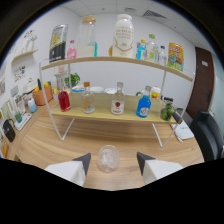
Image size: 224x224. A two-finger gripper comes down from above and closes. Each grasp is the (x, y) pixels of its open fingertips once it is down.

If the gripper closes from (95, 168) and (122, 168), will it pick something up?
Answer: No

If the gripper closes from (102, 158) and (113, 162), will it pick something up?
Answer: No

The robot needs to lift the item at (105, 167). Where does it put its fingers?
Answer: [[94, 159], [121, 160]]

